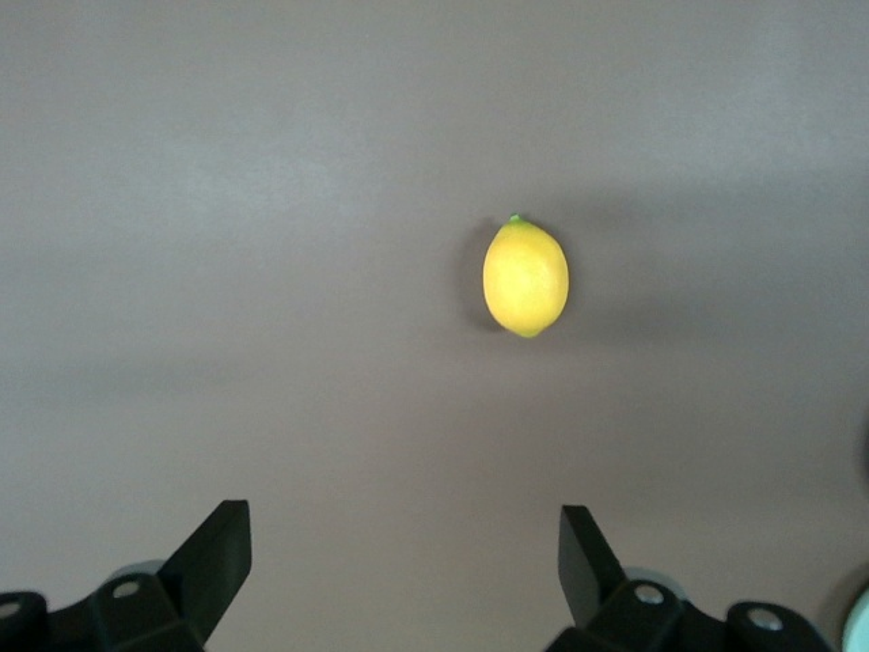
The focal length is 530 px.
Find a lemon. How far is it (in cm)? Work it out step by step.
Pixel: (526, 264)
Edges: (499, 323), (550, 235)
Size in pixels = sqrt((550 - 499)^2 + (323 - 235)^2) = 102 px
Real size ≈ 7.7 cm
Distance = focal length * real size / size in pixels = 530 * 7.7 / 102 = 40.0 cm
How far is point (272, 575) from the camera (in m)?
0.518
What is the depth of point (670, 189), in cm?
42.4
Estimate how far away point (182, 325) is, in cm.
45.6
